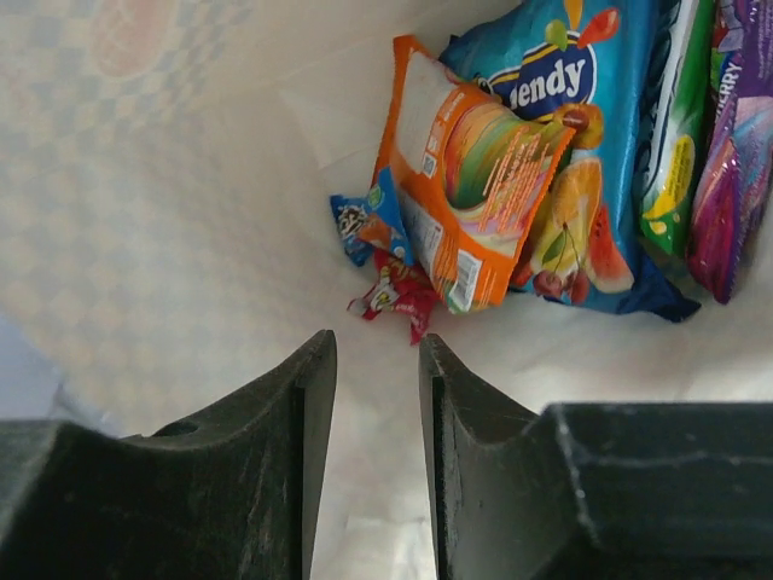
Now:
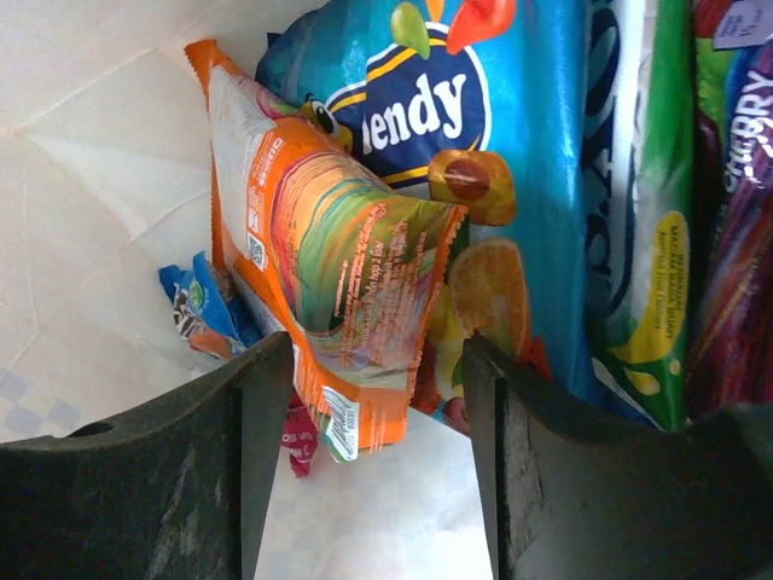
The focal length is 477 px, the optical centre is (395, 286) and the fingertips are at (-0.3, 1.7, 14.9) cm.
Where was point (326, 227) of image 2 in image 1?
[489, 140]
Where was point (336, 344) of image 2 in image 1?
[478, 215]
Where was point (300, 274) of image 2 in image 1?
[462, 172]
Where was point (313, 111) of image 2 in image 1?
[478, 84]
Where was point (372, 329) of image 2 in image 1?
[504, 204]
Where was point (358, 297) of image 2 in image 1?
[501, 181]
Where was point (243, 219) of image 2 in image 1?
[423, 145]
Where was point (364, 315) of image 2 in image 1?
[501, 194]
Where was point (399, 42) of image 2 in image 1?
[548, 41]
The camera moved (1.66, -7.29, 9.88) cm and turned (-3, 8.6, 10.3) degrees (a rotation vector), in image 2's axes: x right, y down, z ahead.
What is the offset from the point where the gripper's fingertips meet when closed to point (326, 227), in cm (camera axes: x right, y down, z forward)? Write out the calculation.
In image 1: (489, 140)
Lens distortion: small
With the camera's turn undone = (489, 140) rotated by (3, -8.6, -10.3) degrees = (388, 106)
Shift in y = 106 − 227 = -121 px
Pixels from centre = 106 − 286 = -180 px
Depth = (focal length × move down − pixels from centre × move ahead) ÷ shift = (477 × (-7.29) − (-180) × 9.88) ÷ (-121) = (-3477.33 − (-1778.4)) ÷ (-121) = -1698.93 ÷ (-121) = 14.0 cm
Right of the camera = (x − centre x) × depth ÷ focal length = (326 − 395) × 14.0 ÷ 477 = -2.0 cm
Down from the camera = (y − centre y) × depth ÷ focal length = (227 − 286) × 14.0 ÷ 477 = -1.7 cm
Offset = (right, down, depth) − fingertips = (-2.0, -1.7, 14.0) − (-0.3, 1.7, 14.9) = (-1.7, -3.4, -0.9) cm
Between the fingers? no
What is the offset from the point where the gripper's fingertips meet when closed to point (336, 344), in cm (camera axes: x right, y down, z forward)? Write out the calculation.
In image 1: (478, 215)
Lens distortion: small
With the camera's turn undone = (478, 215) rotated by (3, -8.6, -10.3) degrees = (390, 183)
Shift in y = 183 − 344 = -161 px
Pixels from centre = 183 − 286 = -103 px
Depth = (focal length × move down − pixels from centre × move ahead) ÷ shift = (477 × (-7.29) − (-103) × 9.88) ÷ (-161) = (-3477.33 − (-1017.64)) ÷ (-161) = -2459.69 ÷ (-161) = 15.3 cm
Right of the camera = (x − centre x) × depth ÷ focal length = (336 − 395) × 15.3 ÷ 477 = -1.9 cm
Down from the camera = (y − centre y) × depth ÷ focal length = (344 − 286) × 15.3 ÷ 477 = 1.9 cm
Offset = (right, down, depth) − fingertips = (-1.9, 1.9, 15.3) − (-0.3, 1.7, 14.9) = (-1.6, 0.2, 0.4) cm
Between the fingers? yes
